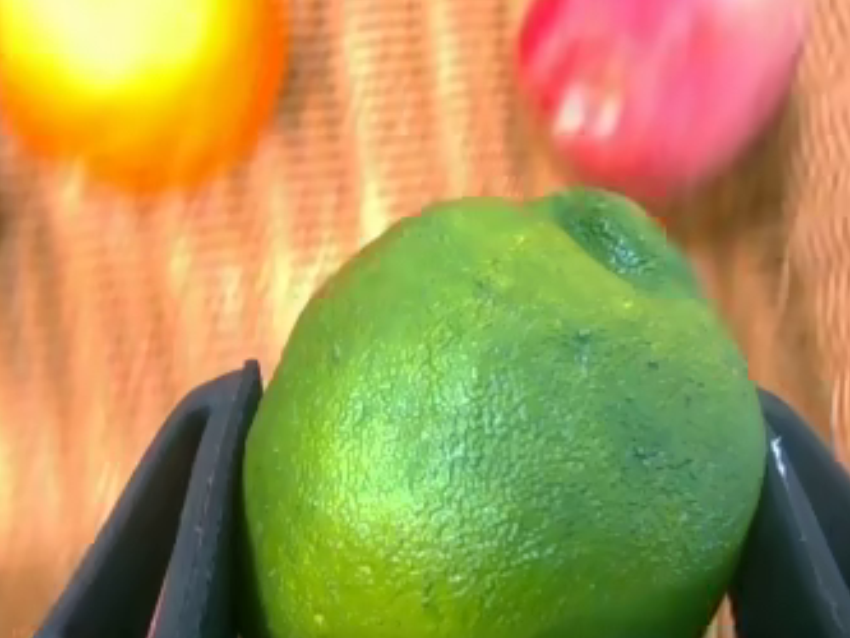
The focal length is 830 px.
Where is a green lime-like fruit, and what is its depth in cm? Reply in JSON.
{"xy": [509, 440], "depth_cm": 8.5}
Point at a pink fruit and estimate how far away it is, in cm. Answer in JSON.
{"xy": [657, 49], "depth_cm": 20.4}
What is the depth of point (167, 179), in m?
0.221
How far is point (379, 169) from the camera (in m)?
0.245
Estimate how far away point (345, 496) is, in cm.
8.8
